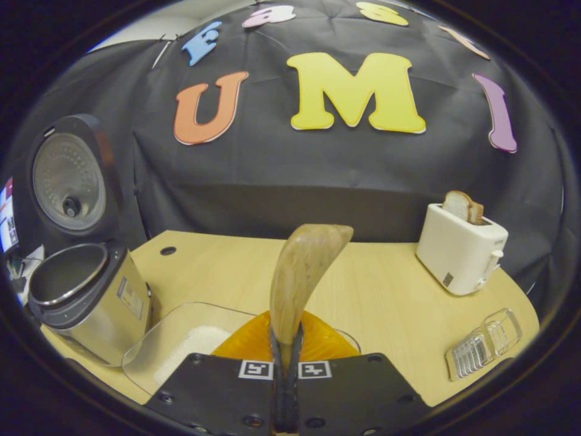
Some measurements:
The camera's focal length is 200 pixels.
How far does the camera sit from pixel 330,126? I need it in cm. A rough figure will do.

47 centimetres

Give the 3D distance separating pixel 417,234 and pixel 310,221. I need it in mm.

331 millimetres

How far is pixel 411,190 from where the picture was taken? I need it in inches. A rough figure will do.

18 inches

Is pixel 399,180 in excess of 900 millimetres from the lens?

no

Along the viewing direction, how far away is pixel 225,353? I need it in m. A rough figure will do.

0.07 metres

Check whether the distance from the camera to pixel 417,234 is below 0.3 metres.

no

